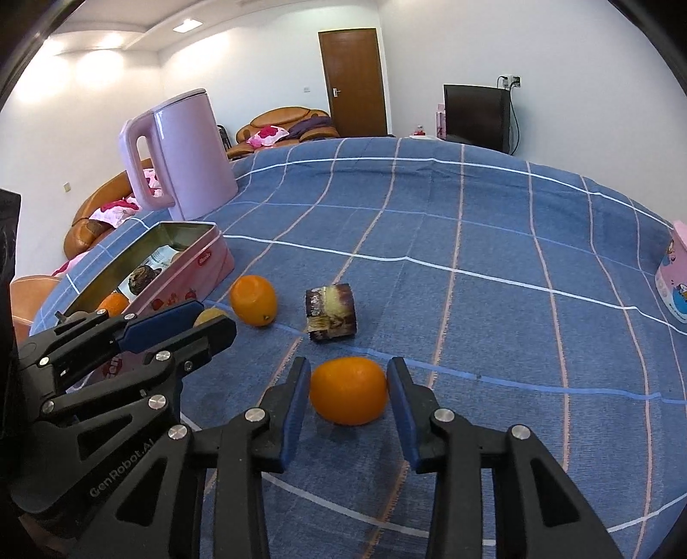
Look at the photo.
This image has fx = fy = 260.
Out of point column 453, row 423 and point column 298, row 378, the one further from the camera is point column 298, row 378.
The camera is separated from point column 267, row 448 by 6.6 cm.
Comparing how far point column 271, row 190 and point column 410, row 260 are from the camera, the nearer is point column 410, row 260.
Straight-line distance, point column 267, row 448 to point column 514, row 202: 32.8 cm.
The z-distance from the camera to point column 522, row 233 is 23.3 cm.
